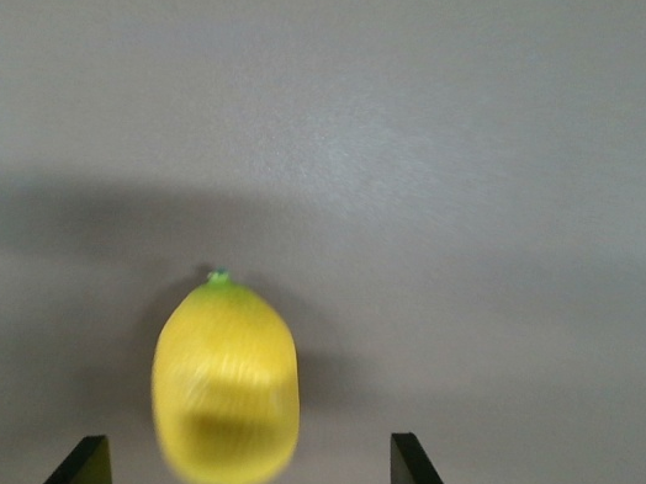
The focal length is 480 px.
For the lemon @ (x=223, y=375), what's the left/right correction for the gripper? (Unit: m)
Left by 0.011 meters

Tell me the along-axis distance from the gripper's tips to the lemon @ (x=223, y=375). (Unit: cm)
1.3 centimeters

